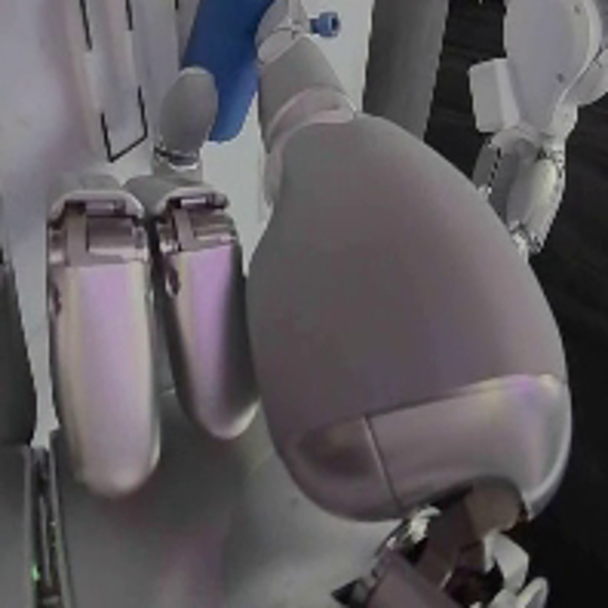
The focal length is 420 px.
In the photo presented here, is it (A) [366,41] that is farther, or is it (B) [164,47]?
(A) [366,41]

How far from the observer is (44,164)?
12.3cm

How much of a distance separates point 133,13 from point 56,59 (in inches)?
1.32

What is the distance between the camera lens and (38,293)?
0.474 ft

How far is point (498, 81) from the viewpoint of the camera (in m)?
0.31

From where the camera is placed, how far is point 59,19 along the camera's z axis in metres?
0.10

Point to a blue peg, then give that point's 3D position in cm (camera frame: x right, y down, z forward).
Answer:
(231, 35), at (-2.6, -7.8, 13.4)

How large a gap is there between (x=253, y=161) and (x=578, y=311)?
101.5 centimetres

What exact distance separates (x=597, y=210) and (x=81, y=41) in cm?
147.8

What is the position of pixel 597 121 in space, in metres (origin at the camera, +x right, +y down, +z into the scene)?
(1.313, -0.533, 1.503)

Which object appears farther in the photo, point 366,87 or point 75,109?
point 366,87

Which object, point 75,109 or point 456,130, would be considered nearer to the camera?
point 75,109

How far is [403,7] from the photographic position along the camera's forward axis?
0.40m

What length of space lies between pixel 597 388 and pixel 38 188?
1.05 meters

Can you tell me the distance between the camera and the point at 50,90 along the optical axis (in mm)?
112

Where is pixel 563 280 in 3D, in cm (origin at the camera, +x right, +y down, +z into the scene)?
(68.0, -0.6, 99.6)

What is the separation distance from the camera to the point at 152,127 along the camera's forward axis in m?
0.16

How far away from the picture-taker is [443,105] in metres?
1.54
